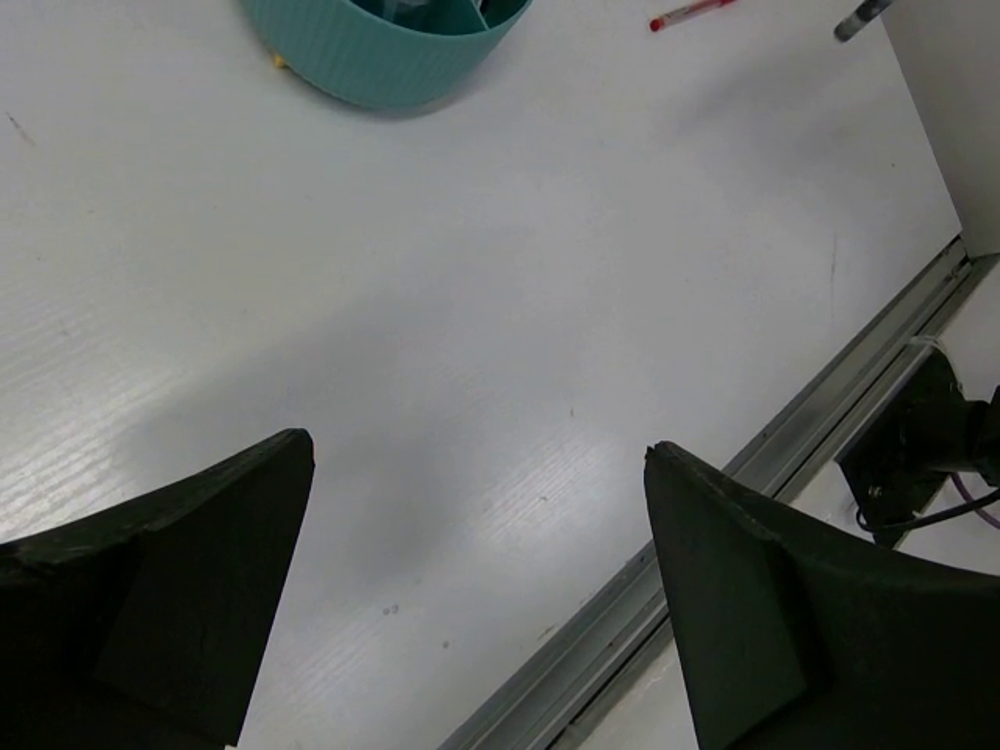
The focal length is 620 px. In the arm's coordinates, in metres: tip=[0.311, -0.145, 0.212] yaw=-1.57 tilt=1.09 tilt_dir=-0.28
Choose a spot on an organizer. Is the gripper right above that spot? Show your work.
Organizer: pixel (377, 63)
Where the gripper would land: (315, 455)
Error right in the image ≈ 0.007 m
Error up in the image ≈ 0.187 m
Image right, in the arm's axes = (cos(yaw), sin(yaw)) = (cos(-1.57), sin(-1.57)) = (0.001, -1.000)
Image up, in the arm's axes = (-sin(yaw), cos(yaw)) = (1.000, 0.001)
Move = error right × image right + error up × image up = 0.007 × (0.001, -1.000) + 0.187 × (1.000, 0.001) = (0.187, -0.007) m
Goal = tip + move = (0.311, -0.145) + (0.187, -0.007) = (0.498, -0.152) m
Length of the move = √(0.187² + (-0.007)²) = 0.187 m
Lined up (within 0.02 m)? 0.187 ≥ 0.02, so no
